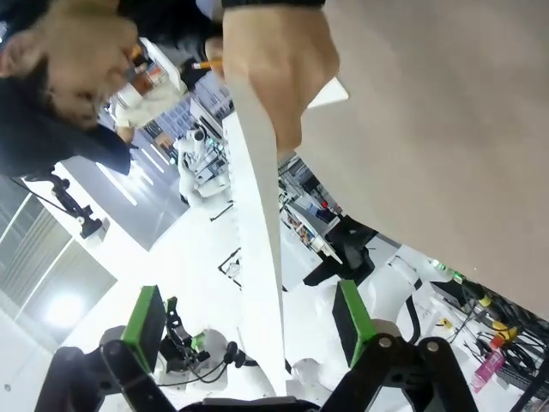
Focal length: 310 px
How much distance separates the camera from the surface at (x=226, y=318)?
A: 2.1 m B: 3.0 m
B
Is it the surface at (x=323, y=168) or the surface at (x=356, y=64) that's closer to the camera?
A: the surface at (x=323, y=168) B: the surface at (x=356, y=64)
B
From the camera, how far is the surface at (x=28, y=312)?
A: 6.5 m B: 1.7 m C: 12.8 m D: 3.3 m
D
At what distance from the camera does the surface at (x=225, y=196) appear?
A: 1.6 m B: 2.3 m C: 3.4 m D: 4.9 m
B
For this image, determine the depth of the surface at (x=198, y=146).
A: 5.0 m B: 3.2 m C: 2.1 m
C
Estimate the camera's range to the surface at (x=213, y=212).
A: 2.4 m B: 3.7 m C: 5.7 m D: 1.5 m
A
How much distance lies between the surface at (x=198, y=146) and the surface at (x=323, y=168), point to point?
A: 2.6 m B: 1.6 m
B
